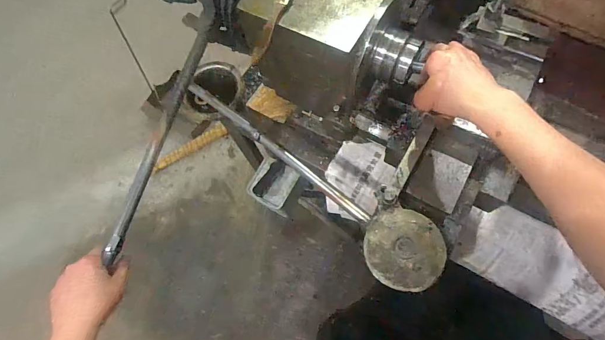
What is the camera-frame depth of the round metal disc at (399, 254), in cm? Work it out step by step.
Edges: (400, 206), (400, 291)
Actual span parallel to the image plane ≈ 11.0 cm
Apparent span = 291 − 206 = 85 px
Focal length ≈ 350 px
Depth = focal length × actual span / apparent span = 350 × 11.0 / 85 = 45.3 cm
